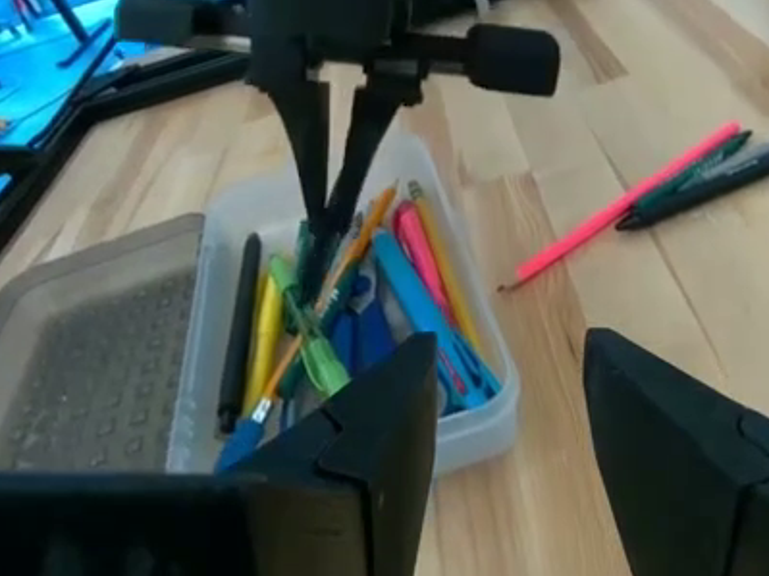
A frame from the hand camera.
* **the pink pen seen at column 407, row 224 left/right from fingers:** left by 3.8cm
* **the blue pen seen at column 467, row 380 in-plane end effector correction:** left by 0.7cm / down by 7.8cm
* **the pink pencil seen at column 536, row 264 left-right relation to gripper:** right
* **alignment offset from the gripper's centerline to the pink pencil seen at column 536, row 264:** right by 2.8cm / down by 5.6cm
